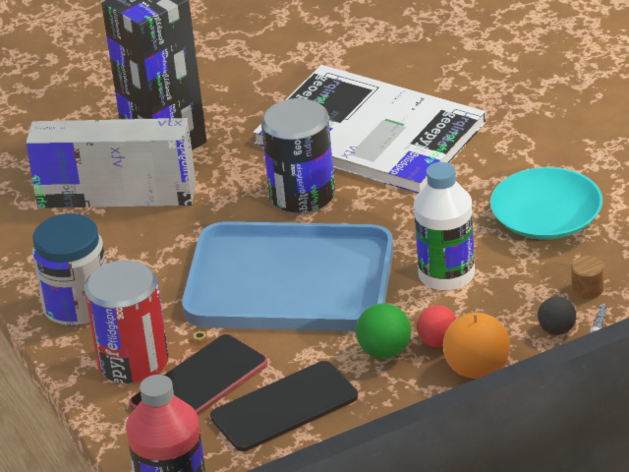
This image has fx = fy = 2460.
- the bowl at <546, 203> observed depth: 2.70 m
- measured distance the can at <126, 322> to the jar at <66, 265>: 0.12 m
- range to the jar at <66, 265>: 2.55 m
- camera depth of the ball at <383, 330>: 2.49 m
- sensor-to-point <109, 349> distance: 2.49 m
- straight-line distance point <239, 278> to the ball at <383, 330>: 0.22 m
